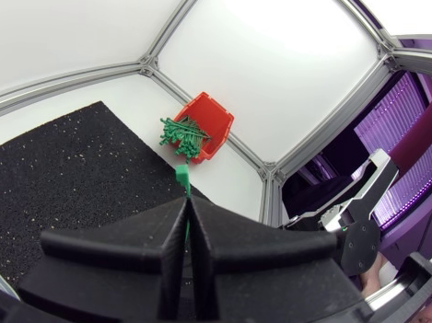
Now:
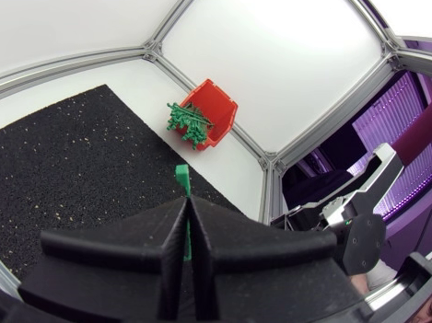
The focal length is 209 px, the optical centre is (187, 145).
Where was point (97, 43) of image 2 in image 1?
[92, 60]
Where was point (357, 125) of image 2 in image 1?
[360, 129]
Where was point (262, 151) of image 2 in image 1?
[260, 161]
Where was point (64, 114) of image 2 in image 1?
[60, 131]
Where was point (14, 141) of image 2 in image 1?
[12, 157]
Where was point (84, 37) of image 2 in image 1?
[79, 55]
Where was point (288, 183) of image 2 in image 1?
[290, 192]
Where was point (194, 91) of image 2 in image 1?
[188, 105]
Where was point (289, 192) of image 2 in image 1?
[290, 202]
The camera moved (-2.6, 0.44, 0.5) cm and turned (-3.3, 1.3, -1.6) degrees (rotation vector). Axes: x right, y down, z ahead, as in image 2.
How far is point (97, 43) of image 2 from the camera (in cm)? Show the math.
Match in image 1: (92, 60)
Lens distortion: too large to triangulate
Depth by eye ≈ 52.9 cm
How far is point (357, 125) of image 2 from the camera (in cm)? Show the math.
Match in image 1: (360, 129)
Lens distortion: too large to triangulate
Depth by eye ≈ 200.8 cm
